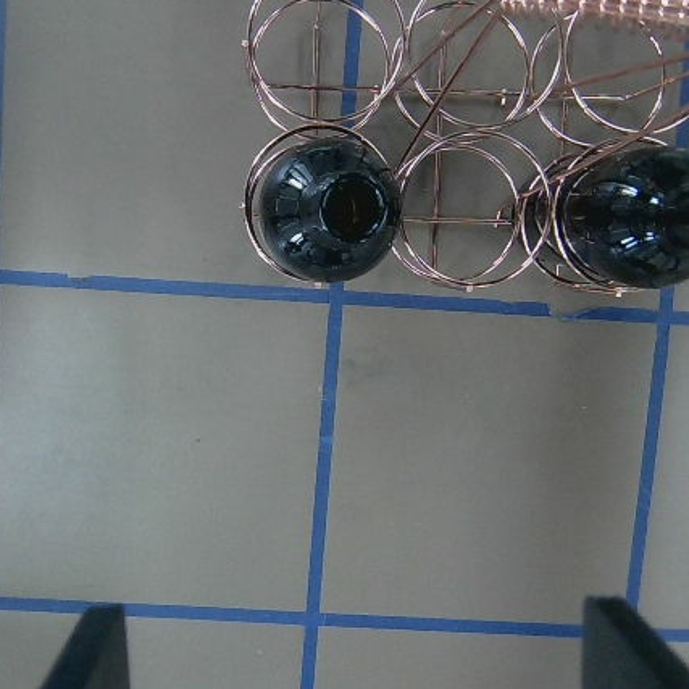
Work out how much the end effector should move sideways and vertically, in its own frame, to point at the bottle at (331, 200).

1 mm right / 99 mm up

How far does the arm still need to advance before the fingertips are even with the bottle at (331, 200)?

119 mm

